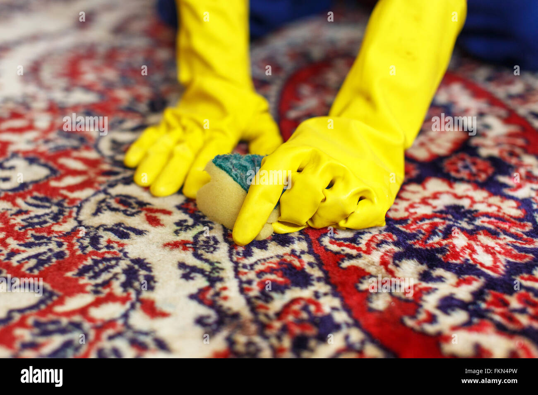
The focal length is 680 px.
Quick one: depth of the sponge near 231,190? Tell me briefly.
The sponge near 231,190 has a depth from the camera of 24.5 in.

